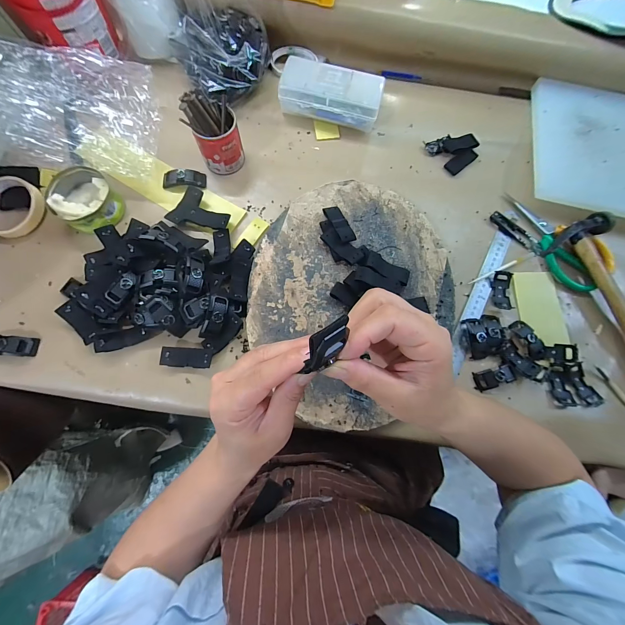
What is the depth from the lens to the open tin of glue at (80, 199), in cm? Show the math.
Edge pixels: (45, 200), (123, 200)
True size across the view ≈ 11.2 cm
Size in pixels = 123 − 45 = 78 px
Focal length ≈ 280 px
Depth = focal length × true size ÷ size in pixels = 280 × 11.2 ÷ 78 = 40.2 cm
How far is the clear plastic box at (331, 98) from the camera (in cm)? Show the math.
Edge pixels: (278, 82), (380, 105)
True size across the view ≈ 17.2 cm
Size in pixels = √((380 − 278)² + (105 − 82)²) = 105 px
Depth = focal length × true size ÷ size in pixels = 280 × 17.2 ÷ 105 = 45.9 cm
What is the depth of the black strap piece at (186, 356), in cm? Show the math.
Edge pixels: (160, 356), (212, 358)
True size across the view ≈ 6.7 cm
Size in pixels = √((212 − 160)² + (358 − 356)²) = 52 px
Depth = focal length × true size ÷ size in pixels = 280 × 6.7 ÷ 52 = 36.1 cm
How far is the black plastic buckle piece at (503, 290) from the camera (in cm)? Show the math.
Edge pixels: (502, 271), (501, 309)
True size across the view ≈ 5.7 cm
Size in pixels = √((502 − 501)² + (309 − 271)²) = 38 px
Depth = focal length × true size ÷ size in pixels = 280 × 5.7 ÷ 38 = 42.0 cm
